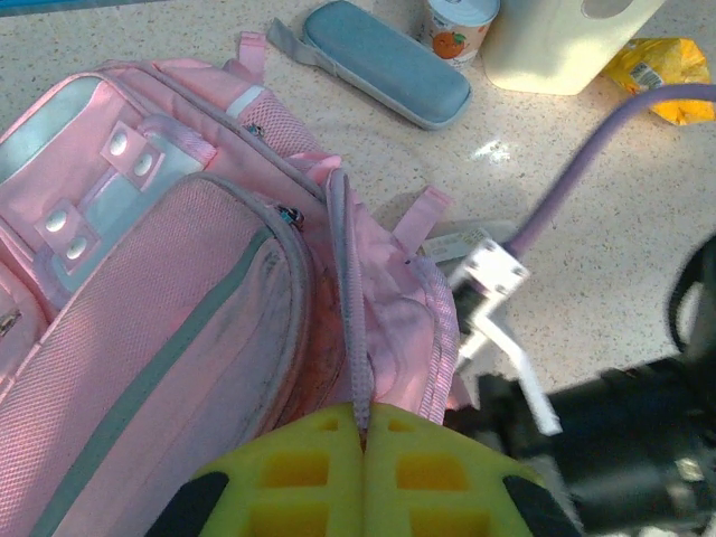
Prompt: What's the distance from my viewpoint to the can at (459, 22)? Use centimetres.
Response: 41 centimetres.

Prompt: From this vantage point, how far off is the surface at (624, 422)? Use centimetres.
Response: 16 centimetres.

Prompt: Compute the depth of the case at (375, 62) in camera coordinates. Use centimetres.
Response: 42 centimetres.

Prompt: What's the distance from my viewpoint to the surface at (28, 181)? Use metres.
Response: 0.25 metres.

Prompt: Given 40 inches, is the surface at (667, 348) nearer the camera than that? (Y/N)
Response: Y.

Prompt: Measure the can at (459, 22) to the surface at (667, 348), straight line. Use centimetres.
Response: 36 centimetres.

